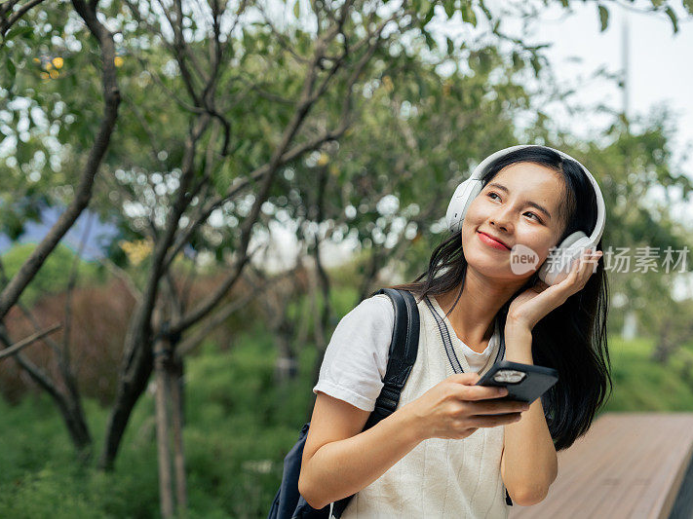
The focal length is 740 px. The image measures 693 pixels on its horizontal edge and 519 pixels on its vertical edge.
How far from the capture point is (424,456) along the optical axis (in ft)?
4.92

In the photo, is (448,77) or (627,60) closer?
(448,77)

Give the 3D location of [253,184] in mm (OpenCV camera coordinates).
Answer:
(-477, -387, 3800)

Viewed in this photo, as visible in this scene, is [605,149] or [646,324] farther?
[646,324]

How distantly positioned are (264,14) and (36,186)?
2244 mm

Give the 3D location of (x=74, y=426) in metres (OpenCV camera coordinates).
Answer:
(-1.68, 1.03, 4.54)

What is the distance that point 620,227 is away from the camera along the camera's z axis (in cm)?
667

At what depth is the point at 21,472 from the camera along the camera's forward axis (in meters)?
4.10

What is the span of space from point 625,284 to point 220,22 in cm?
794

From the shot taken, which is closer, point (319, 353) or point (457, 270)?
point (457, 270)

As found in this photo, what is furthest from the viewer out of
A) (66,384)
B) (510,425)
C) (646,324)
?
(646,324)

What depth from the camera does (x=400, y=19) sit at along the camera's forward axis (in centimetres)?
338

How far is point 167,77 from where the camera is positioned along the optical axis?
15.3 ft

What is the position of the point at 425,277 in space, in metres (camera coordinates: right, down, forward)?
(0.20, 0.05, 1.91)

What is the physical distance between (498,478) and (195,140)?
7.97ft

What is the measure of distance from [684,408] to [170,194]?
12018mm

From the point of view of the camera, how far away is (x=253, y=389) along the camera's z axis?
8119 mm

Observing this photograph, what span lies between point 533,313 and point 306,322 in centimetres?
763

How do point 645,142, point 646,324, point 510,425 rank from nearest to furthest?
point 510,425, point 645,142, point 646,324

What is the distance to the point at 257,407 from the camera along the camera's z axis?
24.7 ft

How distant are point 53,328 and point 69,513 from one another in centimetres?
129

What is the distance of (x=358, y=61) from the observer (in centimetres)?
390

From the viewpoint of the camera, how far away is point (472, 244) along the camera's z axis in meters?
1.56
